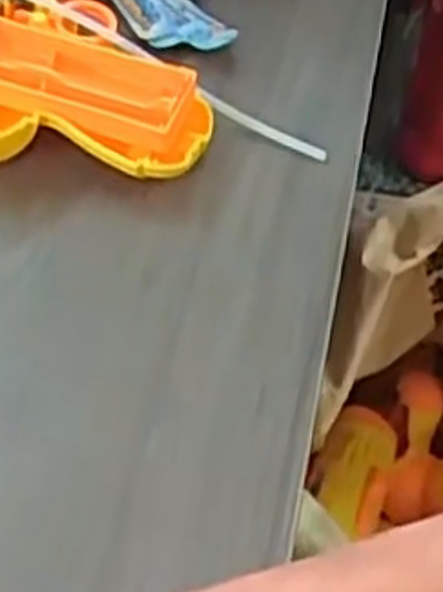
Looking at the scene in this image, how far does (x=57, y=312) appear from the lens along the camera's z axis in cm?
40.6

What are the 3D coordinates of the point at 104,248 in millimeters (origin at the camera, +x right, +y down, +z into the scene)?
(-41, -17, 417)

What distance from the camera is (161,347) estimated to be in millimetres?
402

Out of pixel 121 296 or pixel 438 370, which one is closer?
pixel 121 296

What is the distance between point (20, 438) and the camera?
38.7 cm

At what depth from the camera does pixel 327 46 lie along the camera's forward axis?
18.15 inches

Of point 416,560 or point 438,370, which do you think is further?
point 438,370

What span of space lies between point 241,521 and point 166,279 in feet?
0.285

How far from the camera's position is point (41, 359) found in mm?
399

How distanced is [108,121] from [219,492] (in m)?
0.137

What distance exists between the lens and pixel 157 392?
395mm

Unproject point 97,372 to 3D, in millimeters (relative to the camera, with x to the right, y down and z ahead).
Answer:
(-41, 25, 397)

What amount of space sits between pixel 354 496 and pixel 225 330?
0.465 m

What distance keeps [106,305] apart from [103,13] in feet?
0.397

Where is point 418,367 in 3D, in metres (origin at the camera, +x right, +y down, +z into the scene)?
(0.150, 0.054, 0.899)

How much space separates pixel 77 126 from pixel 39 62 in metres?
0.039

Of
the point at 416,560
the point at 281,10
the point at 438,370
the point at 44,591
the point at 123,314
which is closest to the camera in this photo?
the point at 416,560

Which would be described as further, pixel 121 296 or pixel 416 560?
pixel 121 296

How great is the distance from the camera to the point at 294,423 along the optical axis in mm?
392

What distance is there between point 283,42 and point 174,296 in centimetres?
12.5

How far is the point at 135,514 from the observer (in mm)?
378

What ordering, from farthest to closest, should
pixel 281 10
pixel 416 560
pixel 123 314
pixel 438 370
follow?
pixel 438 370, pixel 281 10, pixel 123 314, pixel 416 560

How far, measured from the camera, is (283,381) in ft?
1.304
